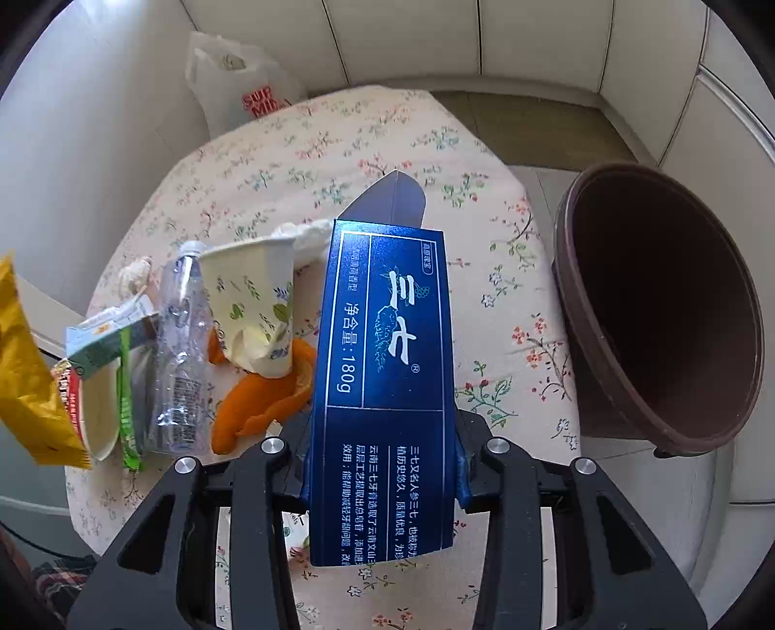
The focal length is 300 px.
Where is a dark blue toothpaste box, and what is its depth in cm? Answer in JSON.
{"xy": [383, 403], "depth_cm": 8.5}
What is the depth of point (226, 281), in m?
0.16
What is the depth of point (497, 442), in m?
0.08
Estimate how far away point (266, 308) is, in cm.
14.5
